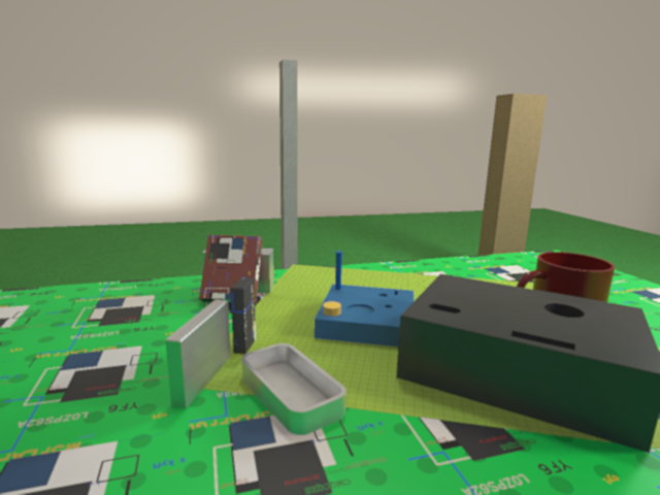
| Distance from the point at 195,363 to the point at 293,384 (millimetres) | 90 |
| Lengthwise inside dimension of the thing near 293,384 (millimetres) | 101 |
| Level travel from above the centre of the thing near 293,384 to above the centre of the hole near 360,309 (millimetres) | 154 |
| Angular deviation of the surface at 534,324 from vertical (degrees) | 90 |
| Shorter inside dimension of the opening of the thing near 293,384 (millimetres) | 47 |
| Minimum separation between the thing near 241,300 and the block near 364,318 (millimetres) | 66 |
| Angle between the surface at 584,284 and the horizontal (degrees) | 90 |
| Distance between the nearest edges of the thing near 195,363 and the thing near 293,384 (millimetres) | 27 |
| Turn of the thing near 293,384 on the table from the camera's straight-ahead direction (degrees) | 36 |
